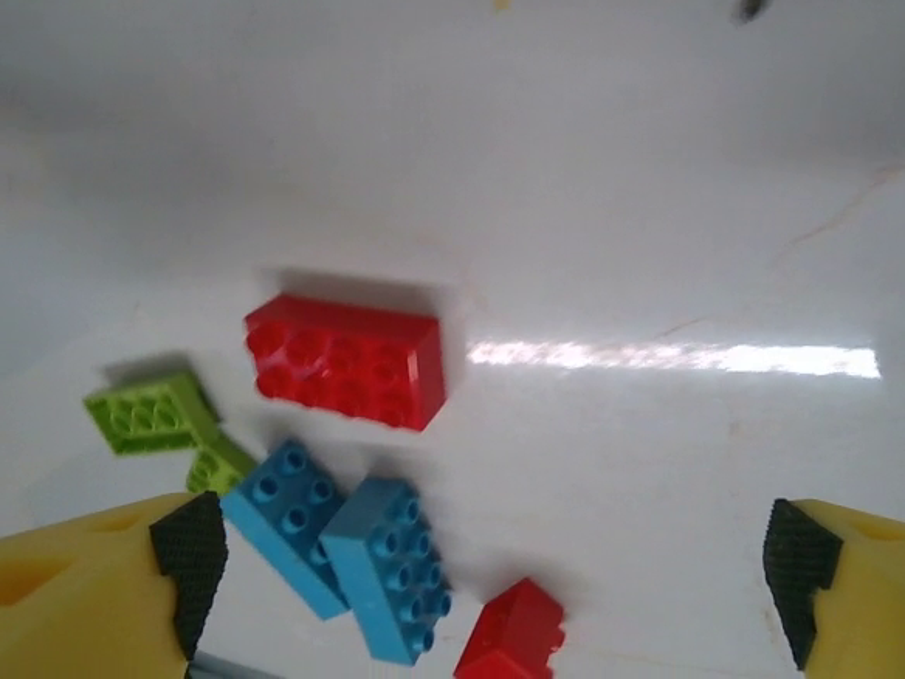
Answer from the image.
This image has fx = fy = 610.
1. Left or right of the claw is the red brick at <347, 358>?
left
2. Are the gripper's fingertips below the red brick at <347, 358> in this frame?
yes
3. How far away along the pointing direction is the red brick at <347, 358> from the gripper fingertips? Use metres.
0.091 m
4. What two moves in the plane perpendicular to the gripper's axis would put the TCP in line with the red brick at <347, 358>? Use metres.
0.045 m to the left, then 0.026 m down
